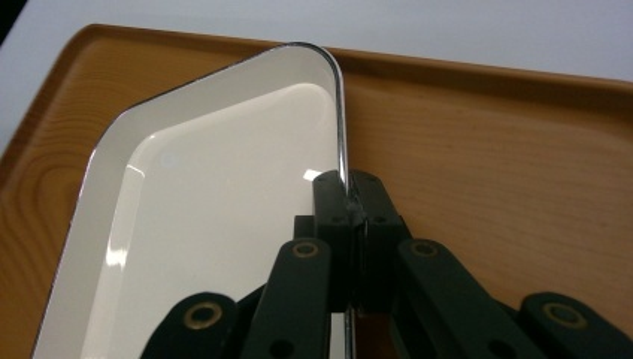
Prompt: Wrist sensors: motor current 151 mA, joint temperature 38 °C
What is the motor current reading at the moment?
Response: The motor current is 151 mA.

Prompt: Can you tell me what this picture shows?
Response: A dark robotic gripper is closed around the metallic-looking rim of a shallow white tray, which is over a brown wood-grained tray on a pale surface.

Prompt: what's the real distance the dish at (x=209, y=225) to point (x=333, y=75)
[cm]
Response: 8.3

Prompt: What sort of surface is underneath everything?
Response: A plain, pale surface

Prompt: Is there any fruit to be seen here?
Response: No, there isn't any fruit in view.

Prompt: Depth estimate for the dish at (x=209, y=225), please. [cm]
Response: 14.3

Prompt: Is it point (x=242, y=74) or point (x=333, y=75) that's farther from the camera?
Response: point (x=242, y=74)

